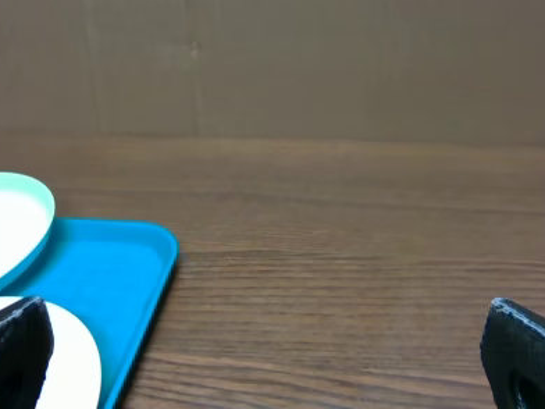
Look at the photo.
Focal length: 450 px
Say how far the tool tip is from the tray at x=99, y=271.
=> about 32.3 centimeters
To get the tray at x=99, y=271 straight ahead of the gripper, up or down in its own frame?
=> down
